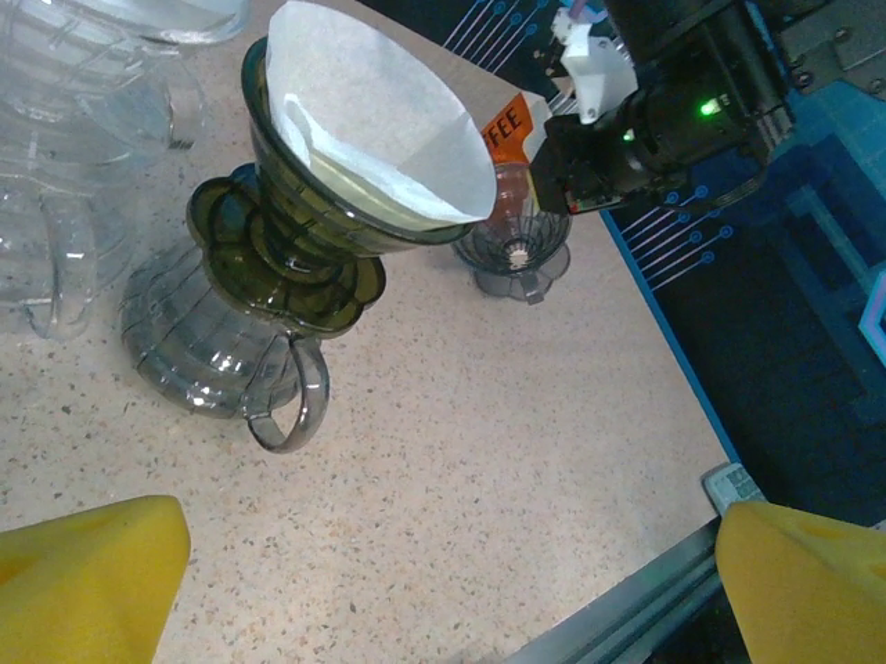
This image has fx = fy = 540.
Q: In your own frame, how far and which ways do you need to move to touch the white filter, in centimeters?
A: left: 3.5cm, then up: 4.8cm, then forward: 19.0cm
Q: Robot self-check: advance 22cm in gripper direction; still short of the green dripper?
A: no
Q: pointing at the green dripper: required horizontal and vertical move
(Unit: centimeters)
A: left: 5.5cm, then up: 2.5cm
